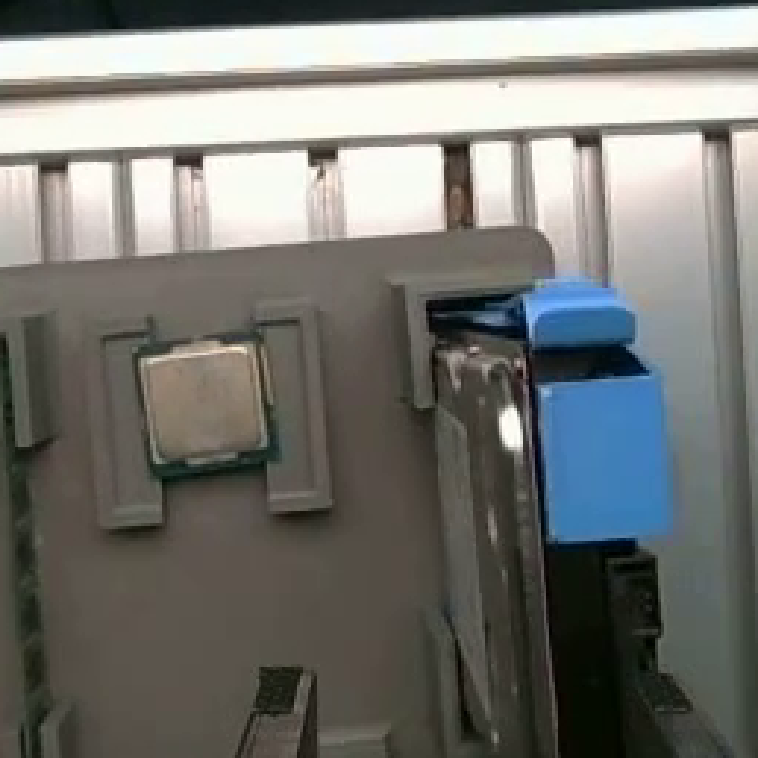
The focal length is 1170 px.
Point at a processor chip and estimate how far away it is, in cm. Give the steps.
Position in the image: (204, 389)
Opposite edges: (198, 339), (215, 467)
Apparent size = sqrt((215 - 198)**2 + (467 - 339)**2) = 129 px
True size ~ 3.6 cm
Distance from the camera = focal length * true size / apparent size = 1170 * 3.6 / 129 = 32.7 cm
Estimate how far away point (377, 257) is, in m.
0.339
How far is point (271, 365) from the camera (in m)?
0.327
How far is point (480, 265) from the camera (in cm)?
33.7
